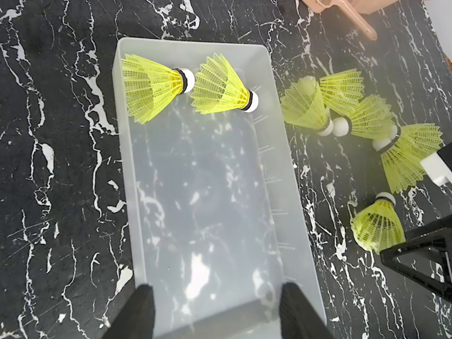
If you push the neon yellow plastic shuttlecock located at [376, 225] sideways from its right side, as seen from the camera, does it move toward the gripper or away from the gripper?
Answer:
Toward the gripper.
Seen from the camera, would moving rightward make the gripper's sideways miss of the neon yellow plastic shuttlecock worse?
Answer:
No.
